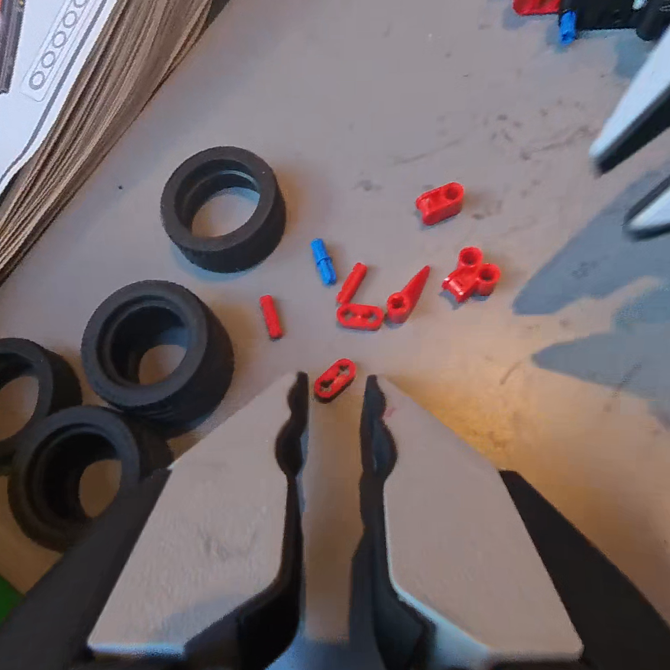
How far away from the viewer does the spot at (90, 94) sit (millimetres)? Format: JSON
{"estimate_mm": 199}
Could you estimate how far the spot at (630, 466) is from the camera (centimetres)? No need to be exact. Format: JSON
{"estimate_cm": 13}
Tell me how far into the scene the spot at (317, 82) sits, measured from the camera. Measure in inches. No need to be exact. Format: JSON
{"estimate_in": 8}
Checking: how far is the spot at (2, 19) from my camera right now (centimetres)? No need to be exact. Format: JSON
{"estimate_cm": 21}
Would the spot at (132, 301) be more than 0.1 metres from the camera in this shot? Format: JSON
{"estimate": true}
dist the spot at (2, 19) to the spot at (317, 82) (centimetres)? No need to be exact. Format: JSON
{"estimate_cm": 12}
